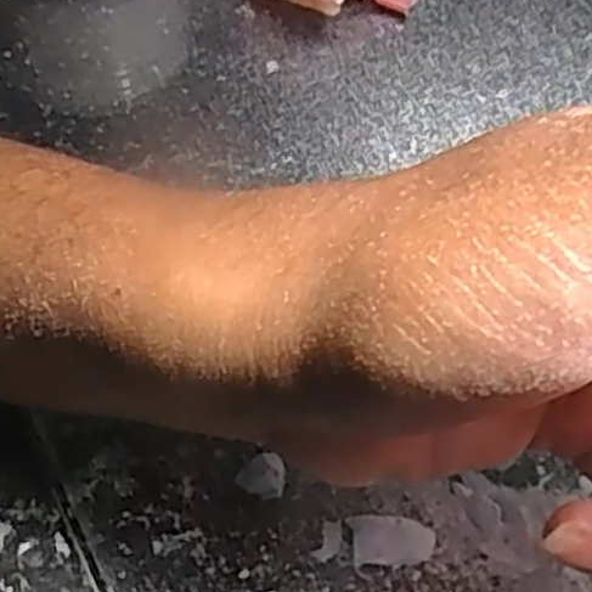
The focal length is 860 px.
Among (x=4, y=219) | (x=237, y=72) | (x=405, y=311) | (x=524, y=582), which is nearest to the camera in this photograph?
(x=405, y=311)

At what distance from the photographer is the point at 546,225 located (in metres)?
0.116

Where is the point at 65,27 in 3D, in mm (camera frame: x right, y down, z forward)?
(-89, -103, 330)

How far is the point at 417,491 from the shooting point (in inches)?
9.16

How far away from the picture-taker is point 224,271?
145 millimetres

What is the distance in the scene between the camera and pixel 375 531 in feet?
0.723

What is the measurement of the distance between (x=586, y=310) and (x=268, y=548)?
132mm

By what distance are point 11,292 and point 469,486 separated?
133 millimetres

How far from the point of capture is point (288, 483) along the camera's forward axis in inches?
9.14

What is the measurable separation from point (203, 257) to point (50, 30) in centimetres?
22.0

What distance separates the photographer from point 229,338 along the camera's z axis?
0.143 meters

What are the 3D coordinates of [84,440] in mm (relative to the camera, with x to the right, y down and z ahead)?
(-59, 40, 238)

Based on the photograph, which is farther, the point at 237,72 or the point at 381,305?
the point at 237,72

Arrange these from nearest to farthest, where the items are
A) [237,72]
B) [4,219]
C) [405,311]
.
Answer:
[405,311] < [4,219] < [237,72]

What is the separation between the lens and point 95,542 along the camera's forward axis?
22.3cm

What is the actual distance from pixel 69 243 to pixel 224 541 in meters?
0.101

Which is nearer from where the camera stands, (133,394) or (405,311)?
(405,311)

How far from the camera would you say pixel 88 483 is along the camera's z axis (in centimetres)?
23.1

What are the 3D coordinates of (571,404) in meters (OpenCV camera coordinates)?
(0.055, 0.022, 0.177)

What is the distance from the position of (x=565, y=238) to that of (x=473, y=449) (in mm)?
71

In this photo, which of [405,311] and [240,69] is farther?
[240,69]

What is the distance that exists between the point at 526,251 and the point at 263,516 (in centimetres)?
13.4

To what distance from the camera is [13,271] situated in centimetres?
16.1
